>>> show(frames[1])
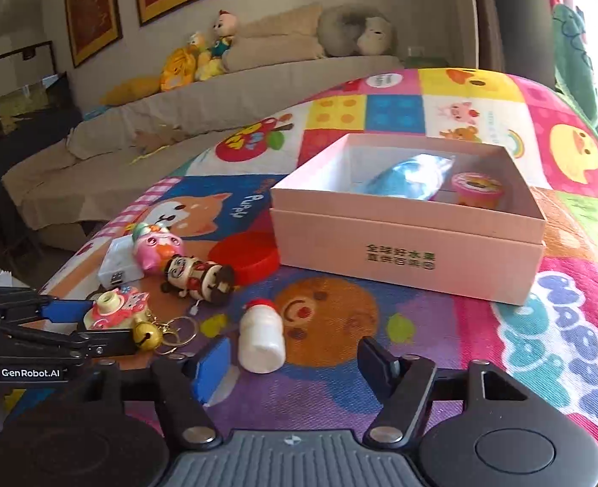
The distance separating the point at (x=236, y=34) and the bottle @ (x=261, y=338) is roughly 158.4 centimetres.
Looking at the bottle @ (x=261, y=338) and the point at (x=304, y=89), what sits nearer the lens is the bottle @ (x=261, y=338).
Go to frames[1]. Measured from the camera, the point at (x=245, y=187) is 45.6 centimetres away.
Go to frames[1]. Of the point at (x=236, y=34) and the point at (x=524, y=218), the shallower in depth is the point at (x=524, y=218).
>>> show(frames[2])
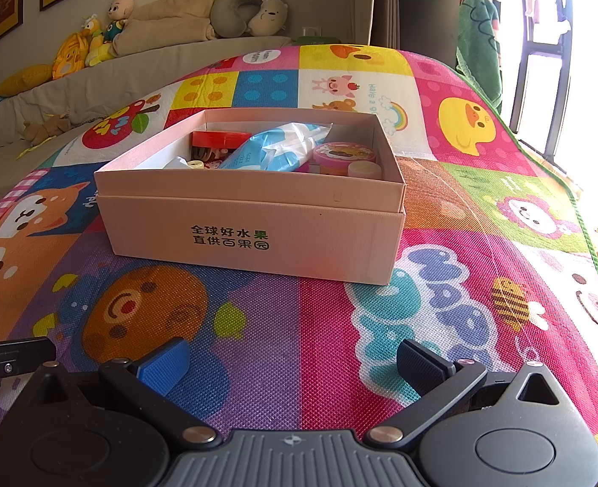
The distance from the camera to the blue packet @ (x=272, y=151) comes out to 24.0 centimetres.
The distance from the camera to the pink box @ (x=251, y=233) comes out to 18.2 centimetres.
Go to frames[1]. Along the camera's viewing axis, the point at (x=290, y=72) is 118.0 centimetres out.
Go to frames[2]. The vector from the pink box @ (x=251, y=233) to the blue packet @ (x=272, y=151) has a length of 8.8 centimetres.
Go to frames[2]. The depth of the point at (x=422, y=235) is 24.3 centimetres.
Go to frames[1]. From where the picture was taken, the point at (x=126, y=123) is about 160.5 centimetres away.
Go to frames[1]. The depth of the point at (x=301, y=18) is 115.2 centimetres.
